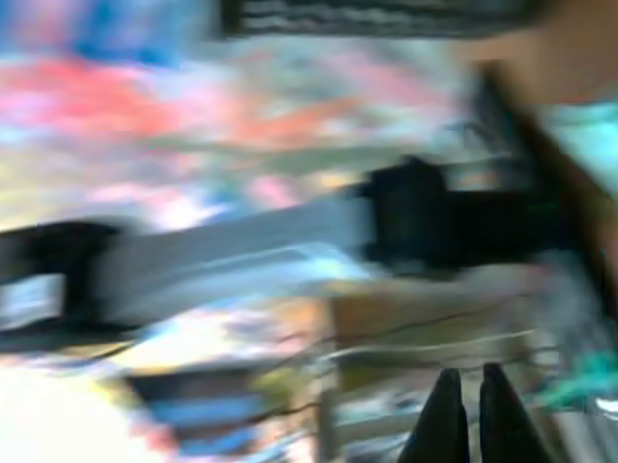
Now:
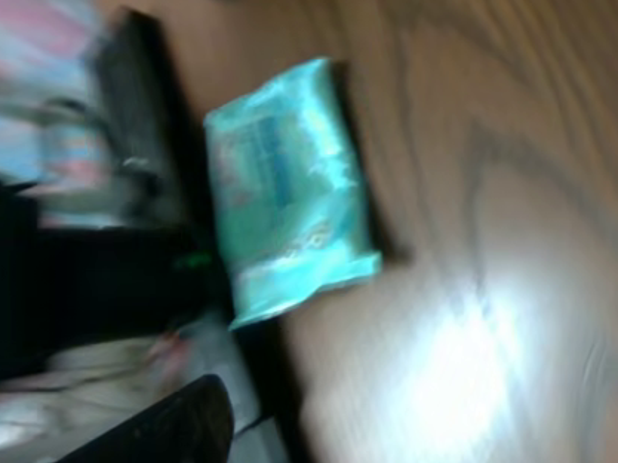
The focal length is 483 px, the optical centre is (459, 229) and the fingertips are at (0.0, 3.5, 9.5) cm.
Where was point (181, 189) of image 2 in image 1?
[536, 165]
